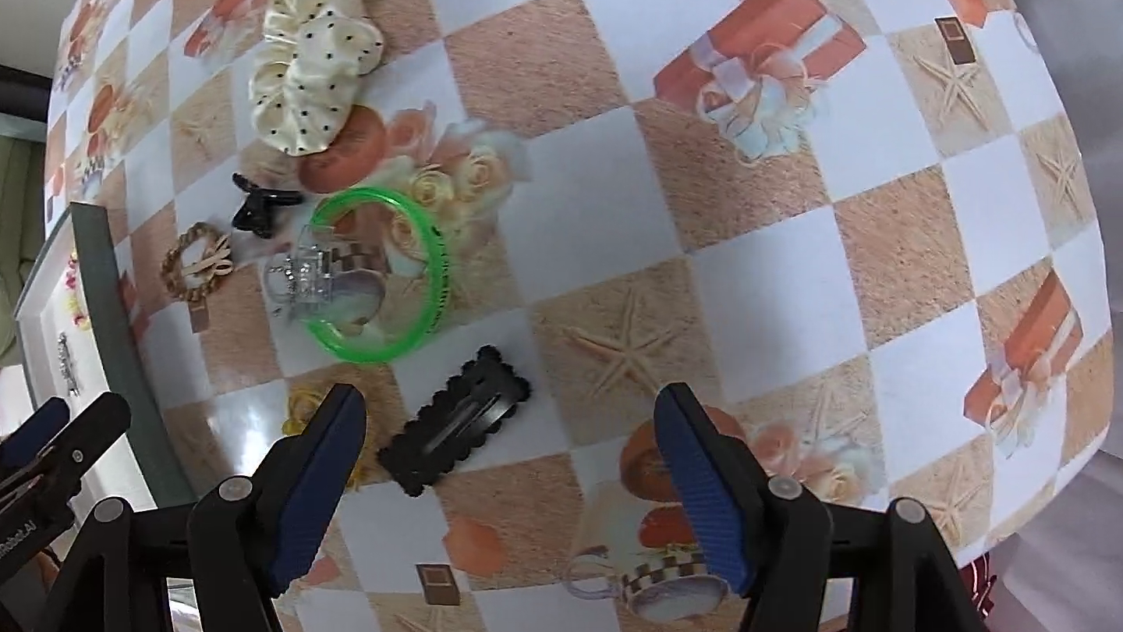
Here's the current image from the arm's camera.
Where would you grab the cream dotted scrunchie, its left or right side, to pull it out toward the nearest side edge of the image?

Left.

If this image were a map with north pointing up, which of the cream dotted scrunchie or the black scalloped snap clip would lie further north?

The cream dotted scrunchie.

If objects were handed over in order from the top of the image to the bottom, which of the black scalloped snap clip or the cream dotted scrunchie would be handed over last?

The black scalloped snap clip.

